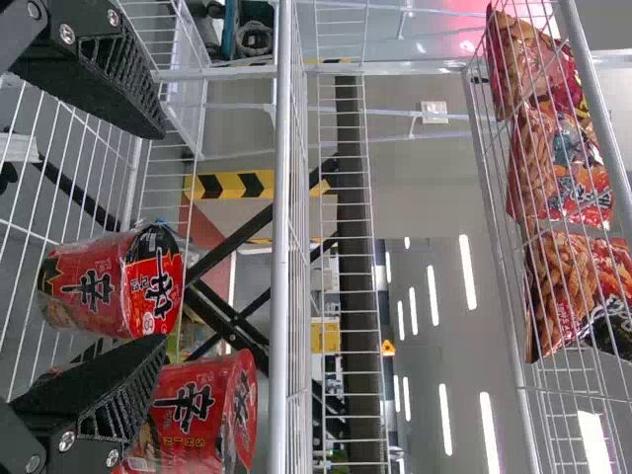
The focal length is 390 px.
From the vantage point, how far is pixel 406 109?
1.830 meters

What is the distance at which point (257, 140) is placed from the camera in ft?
6.013

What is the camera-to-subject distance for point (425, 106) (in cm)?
182.4

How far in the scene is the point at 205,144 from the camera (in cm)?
185.8

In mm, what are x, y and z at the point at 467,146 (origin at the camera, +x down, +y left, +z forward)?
(-396, -660, 1740)

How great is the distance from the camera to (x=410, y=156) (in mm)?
1740

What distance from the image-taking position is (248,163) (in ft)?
5.922

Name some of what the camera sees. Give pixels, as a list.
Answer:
- wire shelf (501, 237)

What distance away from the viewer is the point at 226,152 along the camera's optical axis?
1.829 meters

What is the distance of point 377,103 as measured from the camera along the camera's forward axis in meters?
1.851

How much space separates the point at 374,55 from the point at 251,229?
159.2cm

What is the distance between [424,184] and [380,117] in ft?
1.263

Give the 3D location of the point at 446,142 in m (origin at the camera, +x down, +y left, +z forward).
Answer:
(-0.417, -0.572, 1.756)

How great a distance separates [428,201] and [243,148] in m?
0.911
